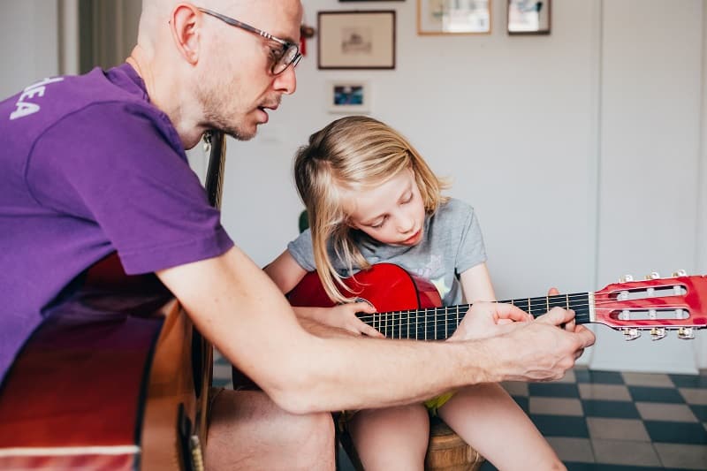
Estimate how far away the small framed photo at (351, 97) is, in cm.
414.1
